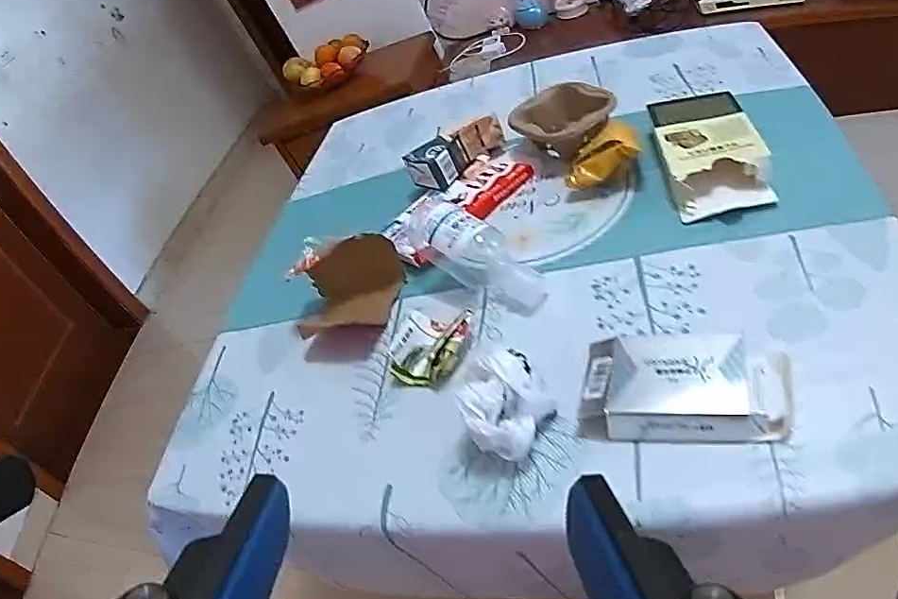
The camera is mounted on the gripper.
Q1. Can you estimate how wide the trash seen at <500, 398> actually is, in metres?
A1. 0.054 metres

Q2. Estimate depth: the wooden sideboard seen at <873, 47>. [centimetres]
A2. 110.2 centimetres

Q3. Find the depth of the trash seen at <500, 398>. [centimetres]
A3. 34.4 centimetres

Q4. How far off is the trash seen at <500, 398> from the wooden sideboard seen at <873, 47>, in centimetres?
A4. 165.1 centimetres

